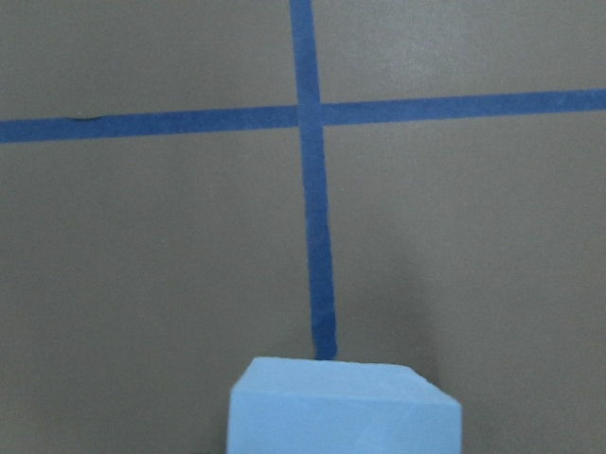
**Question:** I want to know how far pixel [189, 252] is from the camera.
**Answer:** 17.8 cm

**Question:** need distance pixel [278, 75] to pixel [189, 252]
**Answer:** 8.5 cm

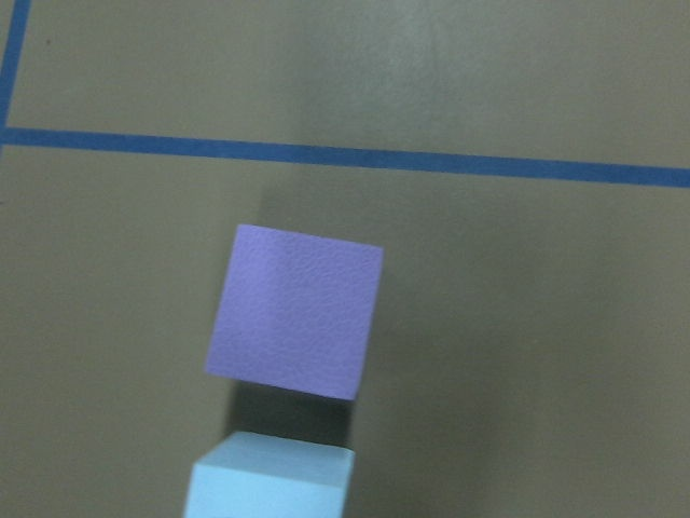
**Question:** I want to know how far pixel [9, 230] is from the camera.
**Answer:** 27.0 cm

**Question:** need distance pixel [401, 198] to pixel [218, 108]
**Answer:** 11.2 cm

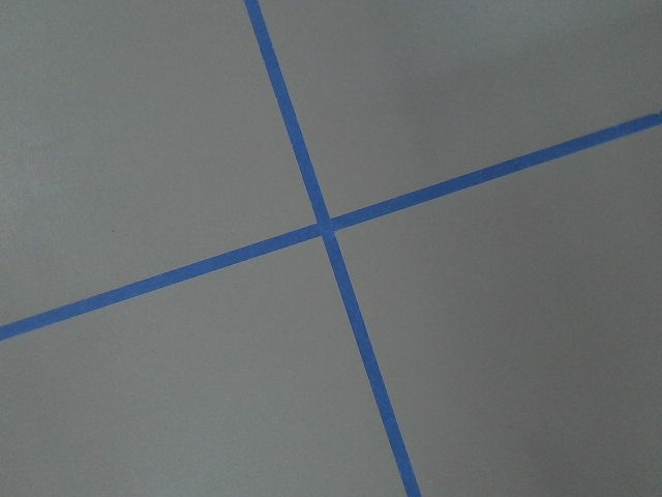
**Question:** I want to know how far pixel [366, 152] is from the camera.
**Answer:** 36.3 cm

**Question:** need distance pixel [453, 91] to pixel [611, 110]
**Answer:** 12.1 cm

